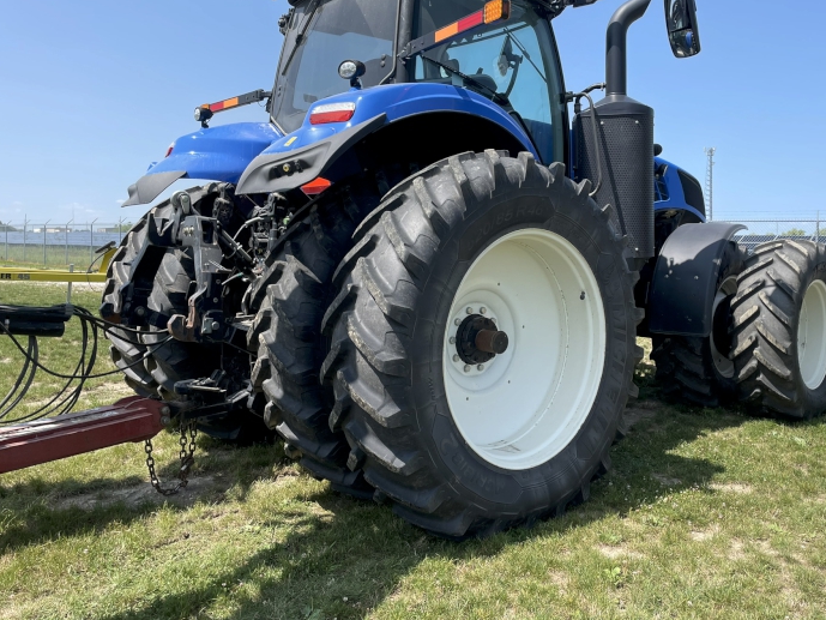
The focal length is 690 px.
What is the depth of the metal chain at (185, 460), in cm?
316.6
